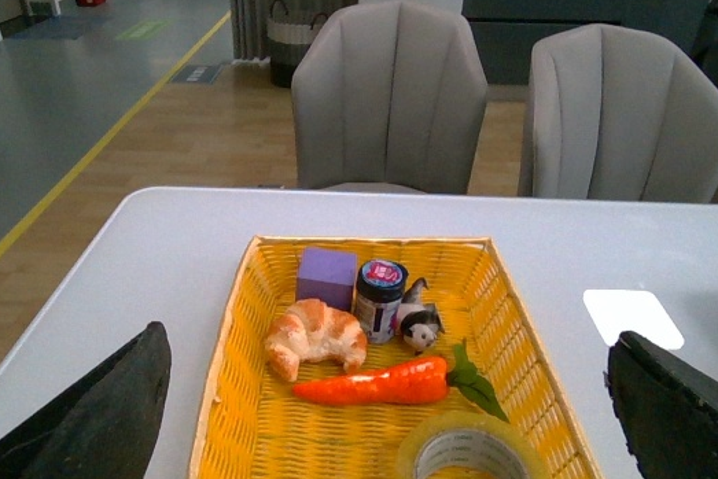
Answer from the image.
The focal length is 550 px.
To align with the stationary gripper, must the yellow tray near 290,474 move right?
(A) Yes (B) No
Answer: A
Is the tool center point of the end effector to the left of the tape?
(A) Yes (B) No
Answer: A
